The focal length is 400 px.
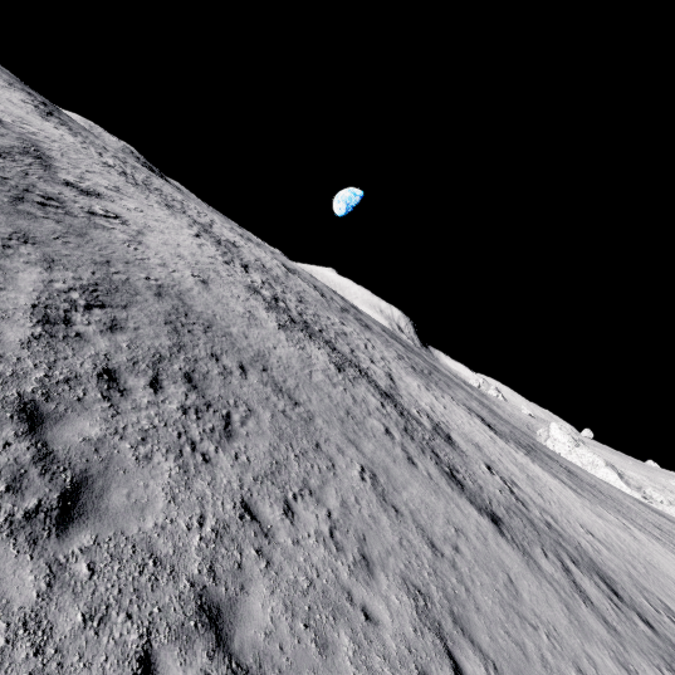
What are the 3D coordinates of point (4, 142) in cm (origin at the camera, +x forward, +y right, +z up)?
(2011, -1726, 1011)

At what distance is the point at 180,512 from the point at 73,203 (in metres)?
16.7

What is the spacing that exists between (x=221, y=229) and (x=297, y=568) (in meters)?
46.0

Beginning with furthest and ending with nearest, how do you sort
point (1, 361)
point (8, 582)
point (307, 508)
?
point (307, 508) → point (1, 361) → point (8, 582)

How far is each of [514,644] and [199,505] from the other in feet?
25.9

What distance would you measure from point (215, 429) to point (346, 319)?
34.2m

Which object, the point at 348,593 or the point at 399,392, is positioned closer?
the point at 348,593

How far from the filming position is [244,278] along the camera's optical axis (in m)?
26.9

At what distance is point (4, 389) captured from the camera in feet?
21.6

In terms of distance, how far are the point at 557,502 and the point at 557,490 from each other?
3176mm

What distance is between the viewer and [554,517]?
20.7 meters

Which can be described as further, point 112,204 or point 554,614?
point 112,204

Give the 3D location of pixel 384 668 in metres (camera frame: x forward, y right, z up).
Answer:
(6.79, 0.74, -5.27)

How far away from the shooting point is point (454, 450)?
67.7 ft

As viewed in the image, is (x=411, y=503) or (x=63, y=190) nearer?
(x=411, y=503)

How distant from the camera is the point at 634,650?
42.4ft

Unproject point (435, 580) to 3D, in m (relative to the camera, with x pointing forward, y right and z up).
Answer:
(9.77, 2.28, -5.63)

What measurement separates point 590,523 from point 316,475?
2114 cm

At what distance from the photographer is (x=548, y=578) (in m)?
13.8

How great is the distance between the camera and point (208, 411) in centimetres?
979

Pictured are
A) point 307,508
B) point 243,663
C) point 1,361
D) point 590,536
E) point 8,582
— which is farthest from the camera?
point 590,536

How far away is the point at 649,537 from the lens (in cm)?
2919

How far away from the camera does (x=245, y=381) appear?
12.6m
